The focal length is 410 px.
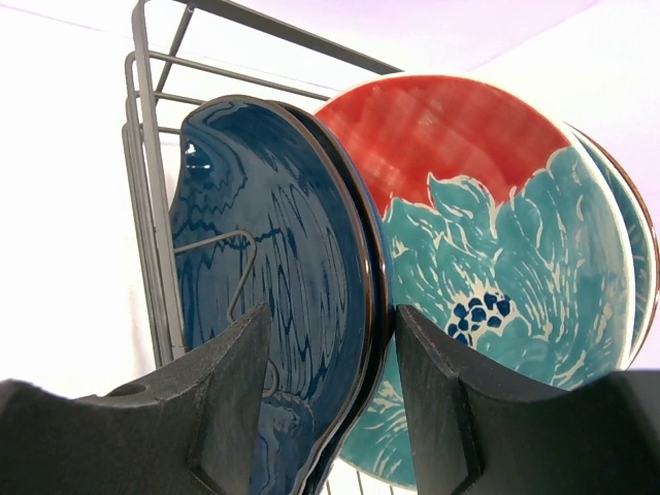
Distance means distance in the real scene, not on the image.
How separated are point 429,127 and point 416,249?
0.063 metres

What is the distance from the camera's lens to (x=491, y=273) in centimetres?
19.5

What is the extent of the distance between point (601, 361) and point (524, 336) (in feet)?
0.108

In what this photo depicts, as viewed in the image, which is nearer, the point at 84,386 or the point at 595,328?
the point at 595,328

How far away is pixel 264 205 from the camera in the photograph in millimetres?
188

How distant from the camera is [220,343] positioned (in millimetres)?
103

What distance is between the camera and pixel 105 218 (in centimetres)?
23.1

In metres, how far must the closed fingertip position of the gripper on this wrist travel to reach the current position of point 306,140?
0.067

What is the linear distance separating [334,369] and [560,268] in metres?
0.104

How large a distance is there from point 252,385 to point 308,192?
0.266ft

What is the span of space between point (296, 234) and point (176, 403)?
116 mm

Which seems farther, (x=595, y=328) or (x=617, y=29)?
(x=617, y=29)

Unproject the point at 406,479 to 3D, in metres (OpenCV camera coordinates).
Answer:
(0.038, 0.122, 0.214)

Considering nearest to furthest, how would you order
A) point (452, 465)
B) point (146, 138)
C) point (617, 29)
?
point (452, 465), point (146, 138), point (617, 29)

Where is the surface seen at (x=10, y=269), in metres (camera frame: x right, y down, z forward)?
(-0.159, 0.009, 0.197)

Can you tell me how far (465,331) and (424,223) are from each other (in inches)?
2.34

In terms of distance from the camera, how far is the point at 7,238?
19.9cm

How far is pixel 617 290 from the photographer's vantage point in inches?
5.99

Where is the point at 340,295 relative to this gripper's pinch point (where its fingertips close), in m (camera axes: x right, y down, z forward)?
(0.004, -0.006, 0.008)

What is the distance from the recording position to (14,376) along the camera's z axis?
190 millimetres

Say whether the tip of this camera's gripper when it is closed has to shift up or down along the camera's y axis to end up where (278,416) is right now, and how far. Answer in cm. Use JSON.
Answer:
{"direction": "down", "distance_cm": 5.2}

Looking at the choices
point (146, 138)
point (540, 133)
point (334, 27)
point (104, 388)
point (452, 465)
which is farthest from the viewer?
point (334, 27)

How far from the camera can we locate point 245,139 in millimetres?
184

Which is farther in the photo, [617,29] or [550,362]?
[617,29]

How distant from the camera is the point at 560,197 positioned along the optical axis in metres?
0.167

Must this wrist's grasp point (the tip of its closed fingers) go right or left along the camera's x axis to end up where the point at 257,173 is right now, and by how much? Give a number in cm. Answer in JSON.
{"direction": "left", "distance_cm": 3.4}

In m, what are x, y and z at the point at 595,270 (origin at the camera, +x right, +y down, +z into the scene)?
(0.103, 0.008, 0.159)
